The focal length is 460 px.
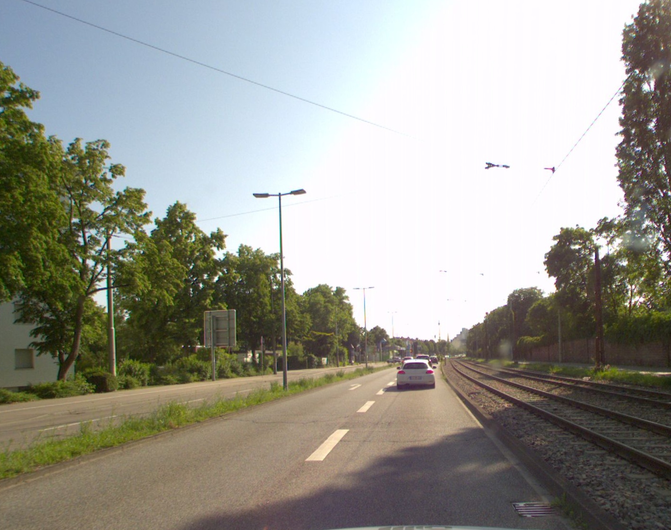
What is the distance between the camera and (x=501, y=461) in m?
6.02

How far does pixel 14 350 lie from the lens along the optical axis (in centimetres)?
3018

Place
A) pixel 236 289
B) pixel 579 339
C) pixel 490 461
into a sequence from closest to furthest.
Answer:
pixel 490 461
pixel 579 339
pixel 236 289

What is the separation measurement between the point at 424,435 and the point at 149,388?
91.7ft

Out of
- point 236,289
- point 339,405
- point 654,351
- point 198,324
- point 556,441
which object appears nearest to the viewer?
point 556,441

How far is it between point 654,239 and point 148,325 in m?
44.6

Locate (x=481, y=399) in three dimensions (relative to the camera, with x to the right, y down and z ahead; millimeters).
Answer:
(4759, 4260, 14012)

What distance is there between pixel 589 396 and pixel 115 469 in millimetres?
12804

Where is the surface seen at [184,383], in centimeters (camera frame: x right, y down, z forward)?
(-1104, 896, 3586)

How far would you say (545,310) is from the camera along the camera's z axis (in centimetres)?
5128

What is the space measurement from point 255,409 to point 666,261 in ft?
75.8

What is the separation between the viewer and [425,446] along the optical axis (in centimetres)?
737

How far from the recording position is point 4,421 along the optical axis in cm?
1593

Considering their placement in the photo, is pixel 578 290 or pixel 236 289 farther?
pixel 236 289

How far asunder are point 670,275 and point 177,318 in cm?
4392

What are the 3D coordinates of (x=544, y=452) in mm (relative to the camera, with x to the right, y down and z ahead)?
(2969, 2586, 5868)

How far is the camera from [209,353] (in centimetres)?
4169

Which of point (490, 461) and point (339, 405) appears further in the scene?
point (339, 405)

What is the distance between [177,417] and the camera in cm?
1064

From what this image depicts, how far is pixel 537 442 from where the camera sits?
6.62 metres

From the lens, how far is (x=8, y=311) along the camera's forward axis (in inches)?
1196

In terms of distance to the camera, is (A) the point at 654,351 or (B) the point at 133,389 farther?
(B) the point at 133,389

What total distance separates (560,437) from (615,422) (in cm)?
252
